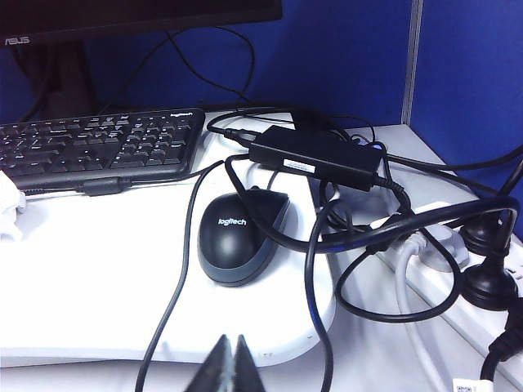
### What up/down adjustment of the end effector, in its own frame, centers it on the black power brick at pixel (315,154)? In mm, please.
75 millimeters down

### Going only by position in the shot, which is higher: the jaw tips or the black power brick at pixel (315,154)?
the black power brick at pixel (315,154)

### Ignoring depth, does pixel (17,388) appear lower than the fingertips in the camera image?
yes

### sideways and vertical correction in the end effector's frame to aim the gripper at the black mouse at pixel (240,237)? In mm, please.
11 millimeters to the left, then 70 millimeters down

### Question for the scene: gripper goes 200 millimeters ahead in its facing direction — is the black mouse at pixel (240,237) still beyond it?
no

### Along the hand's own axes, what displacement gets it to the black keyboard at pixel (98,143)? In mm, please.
192 millimeters to the left, then 93 millimeters down, then 333 millimeters forward

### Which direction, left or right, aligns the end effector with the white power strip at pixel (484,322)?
right

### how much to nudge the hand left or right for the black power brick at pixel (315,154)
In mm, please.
51 millimeters to the right

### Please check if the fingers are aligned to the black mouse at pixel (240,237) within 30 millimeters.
no

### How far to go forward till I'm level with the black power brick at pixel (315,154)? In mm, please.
270 millimeters

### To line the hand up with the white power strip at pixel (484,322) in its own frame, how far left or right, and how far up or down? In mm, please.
149 millimeters to the right, then 117 millimeters down

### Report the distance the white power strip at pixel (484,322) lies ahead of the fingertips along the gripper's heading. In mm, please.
105 millimeters

